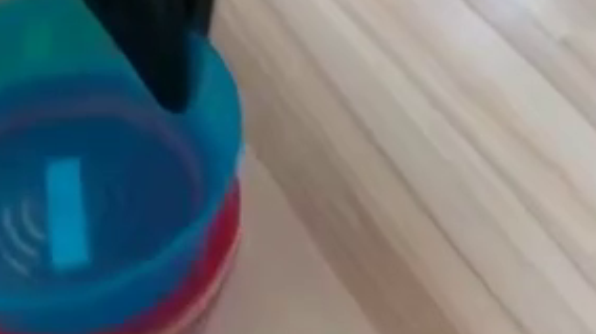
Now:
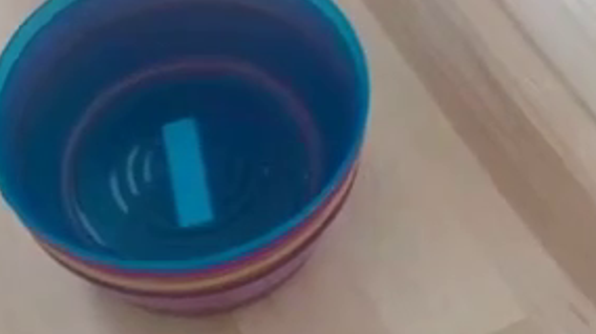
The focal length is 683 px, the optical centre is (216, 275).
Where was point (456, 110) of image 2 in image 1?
[320, 229]
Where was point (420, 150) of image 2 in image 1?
[287, 269]
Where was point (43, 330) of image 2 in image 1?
out of view
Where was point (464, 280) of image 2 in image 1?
out of view
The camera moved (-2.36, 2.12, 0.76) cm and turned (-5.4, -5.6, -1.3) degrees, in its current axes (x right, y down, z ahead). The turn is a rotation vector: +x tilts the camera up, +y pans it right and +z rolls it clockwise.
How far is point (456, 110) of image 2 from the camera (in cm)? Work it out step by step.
In image 1: (320, 229)
Lens distortion: small
Without the rotation = (320, 229) rotated by (5.4, 5.6, 1.3) degrees = (393, 165)
Disparity in x = 393 - 456 = -63 px
Pixels from centre = 393 - 216 = 177 px
Depth = (focal length · move right - pixels from centre · move ahead) / disparity = (683 · (-2.36) - 177 · 0.76) / (-63) = (-1611.88 - 134.52) / (-63) = -1746.4 / (-63) = 27.7 cm
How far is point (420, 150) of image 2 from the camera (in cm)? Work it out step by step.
In image 1: (287, 269)
Lens distortion: small
Without the rotation = (287, 269) rotated by (5.4, 5.6, 1.3) degrees = (357, 206)
Disparity in x = 357 - 420 = -63 px
Pixels from centre = 357 - 216 = 141 px
Depth = (focal length · move right - pixels from centre · move ahead) / disparity = (683 · (-2.36) - 141 · 0.76) / (-63) = (-1611.88 - 107.16) / (-63) = -1719.04 / (-63) = 27.3 cm
